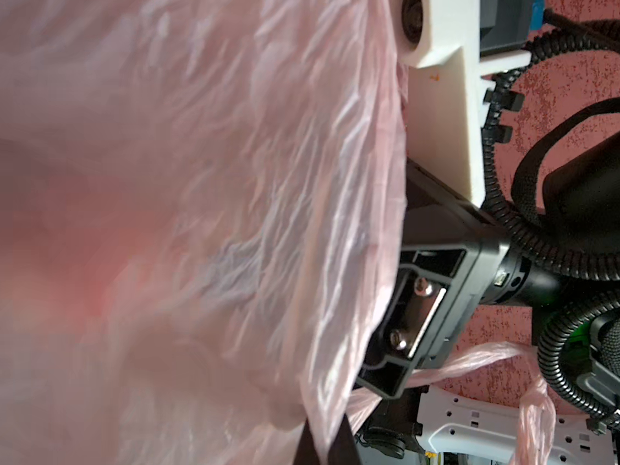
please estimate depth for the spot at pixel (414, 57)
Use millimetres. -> Close to 131 mm.
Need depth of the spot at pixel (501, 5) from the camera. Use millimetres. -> The spot at pixel (501, 5) sits about 119 mm away.
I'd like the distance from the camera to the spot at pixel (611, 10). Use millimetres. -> The spot at pixel (611, 10) sits about 496 mm away.
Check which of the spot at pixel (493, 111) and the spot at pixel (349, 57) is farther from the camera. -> Farther: the spot at pixel (493, 111)
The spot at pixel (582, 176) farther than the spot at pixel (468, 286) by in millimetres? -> About 37 mm further away.
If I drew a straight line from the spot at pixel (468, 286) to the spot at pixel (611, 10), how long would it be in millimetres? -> Roughly 613 mm.
